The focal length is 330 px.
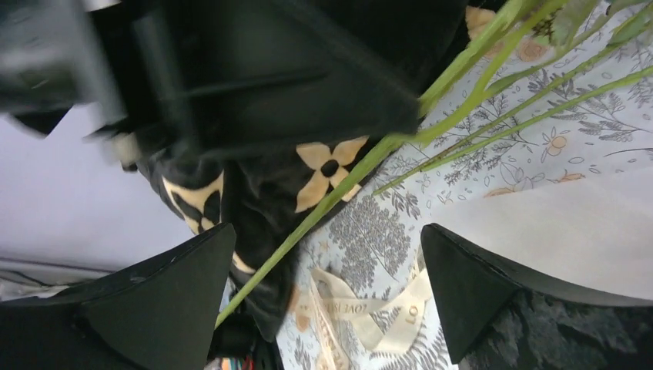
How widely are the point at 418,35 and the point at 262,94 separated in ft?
0.930

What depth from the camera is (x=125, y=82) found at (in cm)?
11.1

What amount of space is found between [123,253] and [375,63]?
769 mm

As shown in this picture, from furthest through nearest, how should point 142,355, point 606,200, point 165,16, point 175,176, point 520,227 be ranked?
point 175,176 > point 520,227 > point 606,200 > point 165,16 > point 142,355

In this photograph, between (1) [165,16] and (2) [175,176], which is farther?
(2) [175,176]

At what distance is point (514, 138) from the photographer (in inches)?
11.95

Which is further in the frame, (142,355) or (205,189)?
(205,189)

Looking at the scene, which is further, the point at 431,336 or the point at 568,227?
the point at 431,336

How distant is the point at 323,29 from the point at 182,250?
0.277 feet

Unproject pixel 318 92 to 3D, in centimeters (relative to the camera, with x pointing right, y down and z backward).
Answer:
(-0.4, -3.3, -11.5)

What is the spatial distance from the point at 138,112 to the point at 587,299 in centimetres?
13.6

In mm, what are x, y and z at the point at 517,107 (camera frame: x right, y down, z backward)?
(176, -76, -309)

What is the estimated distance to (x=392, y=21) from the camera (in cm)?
33.3

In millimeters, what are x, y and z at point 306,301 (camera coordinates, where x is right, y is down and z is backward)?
(-31, 151, -444)

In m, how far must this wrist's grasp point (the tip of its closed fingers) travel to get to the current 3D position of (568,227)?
0.186

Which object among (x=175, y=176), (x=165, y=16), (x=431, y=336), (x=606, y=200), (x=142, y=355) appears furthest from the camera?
(x=175, y=176)

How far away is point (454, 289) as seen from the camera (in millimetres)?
110

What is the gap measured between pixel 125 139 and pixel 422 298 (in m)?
0.290

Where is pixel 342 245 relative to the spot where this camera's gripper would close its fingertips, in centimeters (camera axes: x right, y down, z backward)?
(1.7, 5.4, -27.7)

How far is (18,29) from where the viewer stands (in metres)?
0.112

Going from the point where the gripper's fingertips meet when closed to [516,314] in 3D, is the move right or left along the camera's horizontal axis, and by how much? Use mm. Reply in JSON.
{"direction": "right", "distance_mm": 42}

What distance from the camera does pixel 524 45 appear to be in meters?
0.322

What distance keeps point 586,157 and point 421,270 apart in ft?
0.531

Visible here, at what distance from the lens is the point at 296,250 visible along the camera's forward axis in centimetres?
49.1

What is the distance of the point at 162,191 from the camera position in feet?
1.427

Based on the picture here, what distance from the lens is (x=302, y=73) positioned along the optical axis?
0.368 feet

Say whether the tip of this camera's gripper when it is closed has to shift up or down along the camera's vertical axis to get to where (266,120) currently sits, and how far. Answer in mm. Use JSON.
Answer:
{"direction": "up", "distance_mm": 43}
